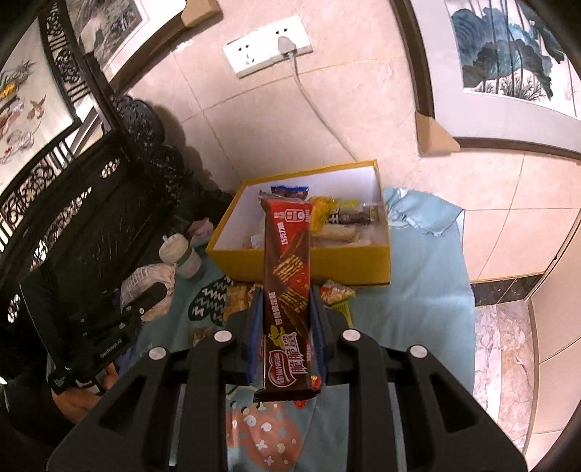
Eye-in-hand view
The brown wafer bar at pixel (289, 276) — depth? Depth: 105 mm.
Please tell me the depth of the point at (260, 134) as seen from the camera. Somewhere near 490 mm.
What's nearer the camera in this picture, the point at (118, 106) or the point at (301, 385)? The point at (301, 385) is in front.
